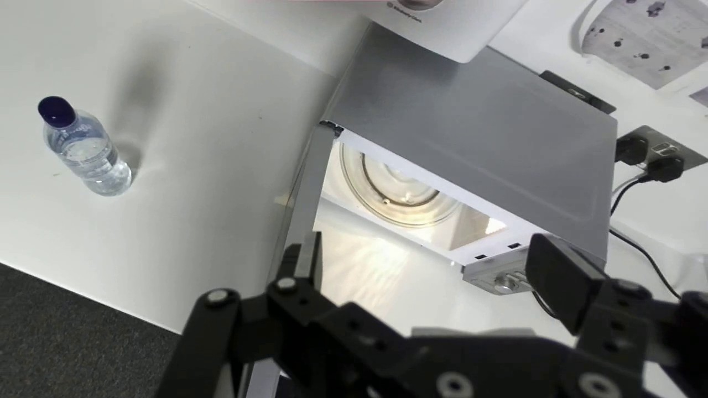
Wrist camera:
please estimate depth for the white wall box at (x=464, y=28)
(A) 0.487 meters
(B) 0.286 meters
(A) 0.487 meters
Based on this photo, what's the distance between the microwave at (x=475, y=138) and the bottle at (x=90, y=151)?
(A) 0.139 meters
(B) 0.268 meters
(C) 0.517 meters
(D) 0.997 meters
(C) 0.517 meters
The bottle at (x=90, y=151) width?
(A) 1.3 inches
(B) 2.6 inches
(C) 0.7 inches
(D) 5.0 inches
(B) 2.6 inches
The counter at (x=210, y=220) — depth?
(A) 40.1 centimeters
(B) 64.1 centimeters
(B) 64.1 centimeters
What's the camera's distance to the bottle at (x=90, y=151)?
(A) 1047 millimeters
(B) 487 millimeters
(B) 487 millimeters
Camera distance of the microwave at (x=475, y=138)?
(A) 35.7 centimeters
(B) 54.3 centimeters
(B) 54.3 centimeters
